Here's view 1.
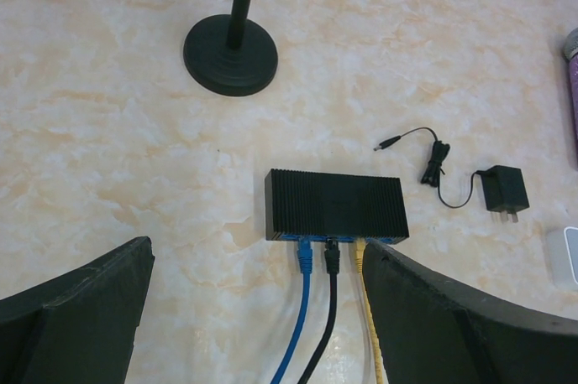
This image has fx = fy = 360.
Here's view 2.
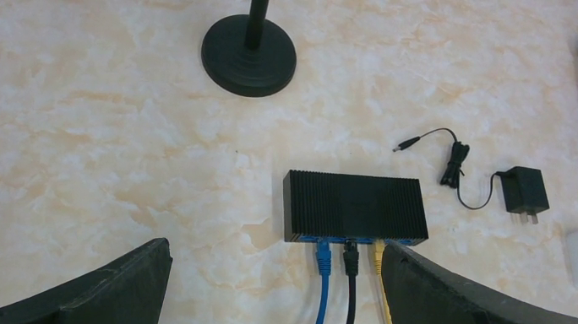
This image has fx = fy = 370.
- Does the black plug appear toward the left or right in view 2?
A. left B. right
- B
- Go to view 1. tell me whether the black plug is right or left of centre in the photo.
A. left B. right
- B
